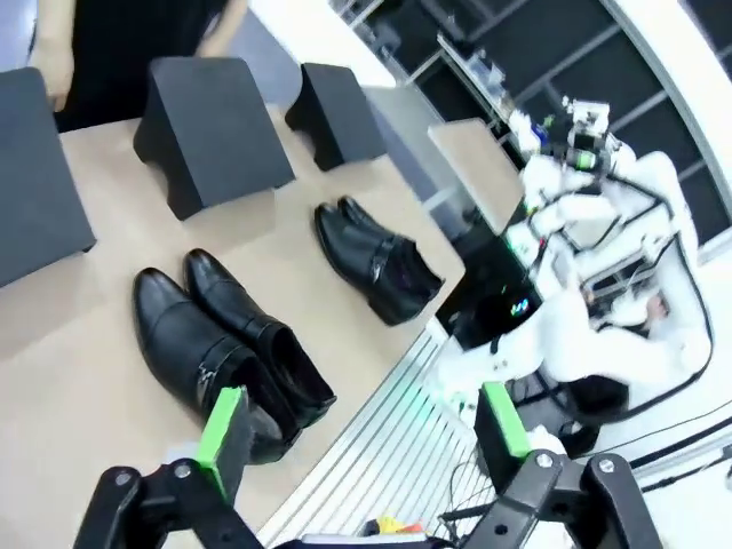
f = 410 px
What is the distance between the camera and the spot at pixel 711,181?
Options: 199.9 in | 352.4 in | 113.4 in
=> 113.4 in
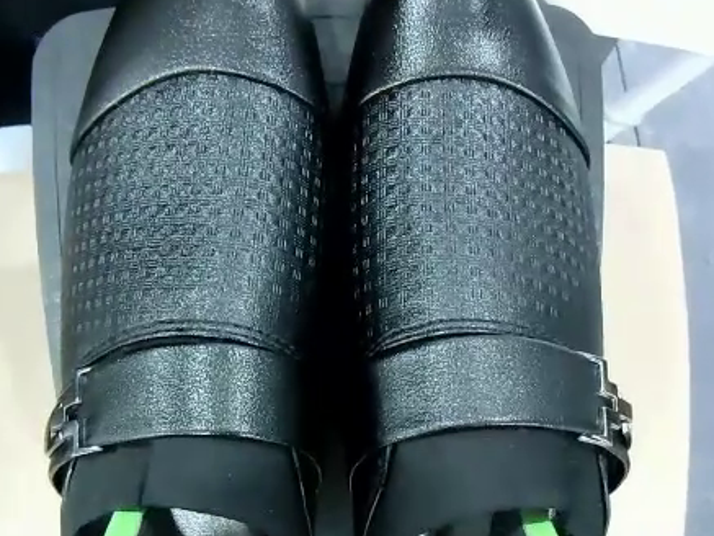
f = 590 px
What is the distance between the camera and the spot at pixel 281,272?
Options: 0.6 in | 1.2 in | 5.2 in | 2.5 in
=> 5.2 in
